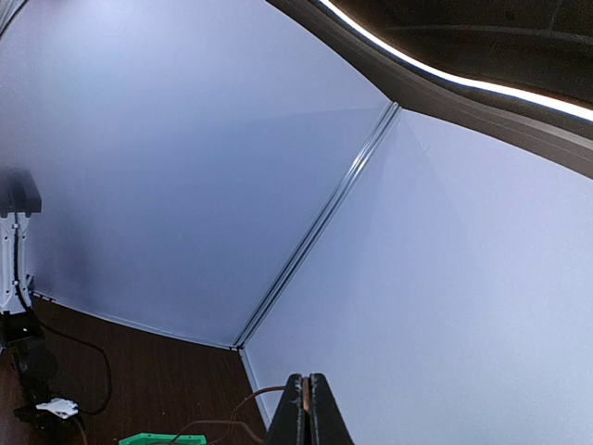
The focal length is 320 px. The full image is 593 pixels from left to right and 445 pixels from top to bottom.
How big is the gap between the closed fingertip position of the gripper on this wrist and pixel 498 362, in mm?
508

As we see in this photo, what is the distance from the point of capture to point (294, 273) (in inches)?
38.16

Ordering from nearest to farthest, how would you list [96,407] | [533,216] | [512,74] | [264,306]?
[533,216] < [96,407] < [264,306] < [512,74]

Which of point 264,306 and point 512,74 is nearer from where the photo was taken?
point 264,306

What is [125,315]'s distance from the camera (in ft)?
2.72

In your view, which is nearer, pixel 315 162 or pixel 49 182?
pixel 49 182

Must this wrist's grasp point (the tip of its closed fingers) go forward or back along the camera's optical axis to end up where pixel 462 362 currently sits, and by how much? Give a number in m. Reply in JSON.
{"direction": "forward", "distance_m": 0.386}

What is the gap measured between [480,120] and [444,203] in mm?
2851

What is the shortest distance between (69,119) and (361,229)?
30.66 inches

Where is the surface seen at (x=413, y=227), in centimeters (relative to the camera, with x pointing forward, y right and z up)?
(68.5, 25.6, -1.6)

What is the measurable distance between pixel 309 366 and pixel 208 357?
1.085 feet

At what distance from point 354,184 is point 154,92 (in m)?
0.59

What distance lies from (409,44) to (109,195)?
3.30 m

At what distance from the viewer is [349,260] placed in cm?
80.9

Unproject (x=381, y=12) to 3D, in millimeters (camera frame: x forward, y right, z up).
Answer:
(2825, 871, 2256)

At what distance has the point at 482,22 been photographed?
6.630ft

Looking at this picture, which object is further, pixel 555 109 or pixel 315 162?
pixel 555 109

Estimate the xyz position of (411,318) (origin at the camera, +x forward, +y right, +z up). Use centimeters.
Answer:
(60.1, 22.9, -20.2)

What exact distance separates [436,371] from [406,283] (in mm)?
204

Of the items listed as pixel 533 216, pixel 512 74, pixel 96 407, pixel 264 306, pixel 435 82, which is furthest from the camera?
pixel 435 82

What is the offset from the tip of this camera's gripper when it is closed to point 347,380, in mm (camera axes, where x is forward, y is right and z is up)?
(566, 107, -315)

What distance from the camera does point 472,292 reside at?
51.9 cm

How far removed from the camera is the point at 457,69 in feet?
8.85

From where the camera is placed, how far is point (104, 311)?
2.583 feet

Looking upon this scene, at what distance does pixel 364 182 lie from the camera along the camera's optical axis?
0.87m

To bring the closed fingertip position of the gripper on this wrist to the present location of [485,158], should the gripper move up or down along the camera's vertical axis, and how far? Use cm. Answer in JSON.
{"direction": "up", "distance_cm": 18.7}

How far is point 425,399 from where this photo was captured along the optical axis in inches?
19.67
